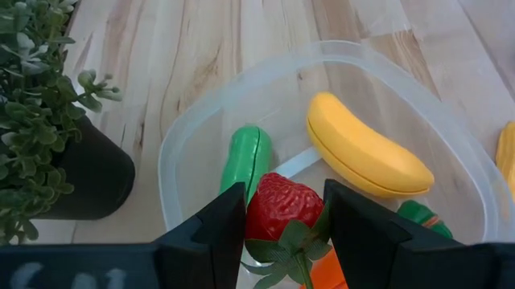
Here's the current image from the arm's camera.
Along the image's vertical axis, the tupperware is displaced from the red toy strawberry seen at x=286, y=229 in this direction: up.
Horizontal move in the image needed to bring the bumpy red strawberry seen at x=285, y=201 to the banana: right.
Horizontal move in the image needed to bring the red toy strawberry seen at x=286, y=229 to the banana: right.
Along the image's vertical axis, the banana is displaced from the red toy strawberry seen at x=286, y=229 in this direction: up.
The depth of the red toy strawberry seen at x=286, y=229 relative to the banana, from the camera's perspective: closer.
In this shot, the vertical image direction of the bumpy red strawberry seen at x=285, y=201 with respect to the tupperware is down.
